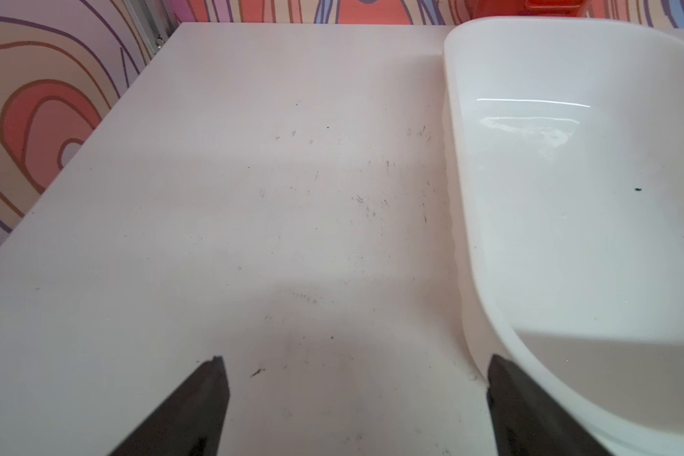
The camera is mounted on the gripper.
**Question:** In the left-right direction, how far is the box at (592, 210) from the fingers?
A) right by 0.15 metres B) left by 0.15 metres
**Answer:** A

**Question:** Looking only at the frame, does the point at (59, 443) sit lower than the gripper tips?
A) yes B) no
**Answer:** A

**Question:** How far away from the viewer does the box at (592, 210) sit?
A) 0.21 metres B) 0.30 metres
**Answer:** A

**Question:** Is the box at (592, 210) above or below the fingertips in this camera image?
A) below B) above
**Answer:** B

